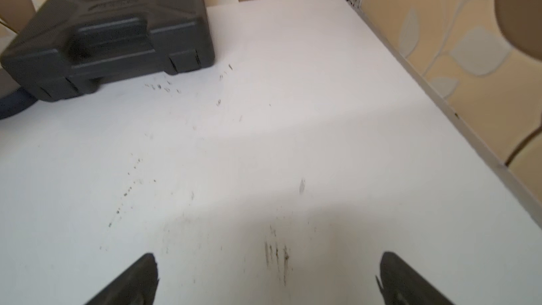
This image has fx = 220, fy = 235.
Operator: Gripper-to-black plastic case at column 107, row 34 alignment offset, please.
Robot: Shift 20.9 centimeters left and 7.4 centimeters up.
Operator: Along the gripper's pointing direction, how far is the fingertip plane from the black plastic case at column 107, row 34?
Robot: Roughly 26.1 centimeters.
